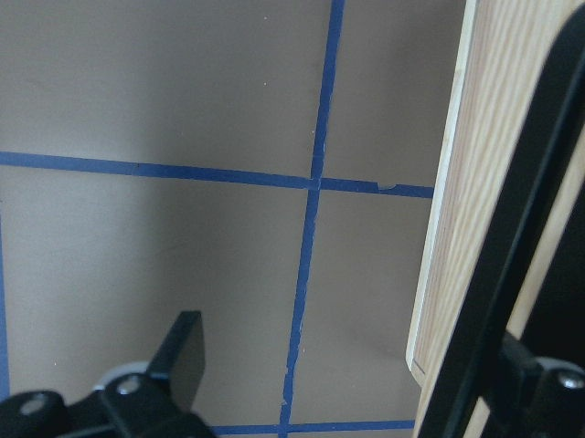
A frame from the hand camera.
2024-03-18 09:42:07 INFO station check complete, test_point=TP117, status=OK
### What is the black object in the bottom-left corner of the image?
It is part of the gripper.

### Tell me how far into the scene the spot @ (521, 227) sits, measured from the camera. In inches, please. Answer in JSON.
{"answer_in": 4.0}

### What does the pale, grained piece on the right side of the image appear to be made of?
Wood

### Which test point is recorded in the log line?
TP117

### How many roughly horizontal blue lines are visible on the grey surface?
There are two roughly horizontal blue lines.

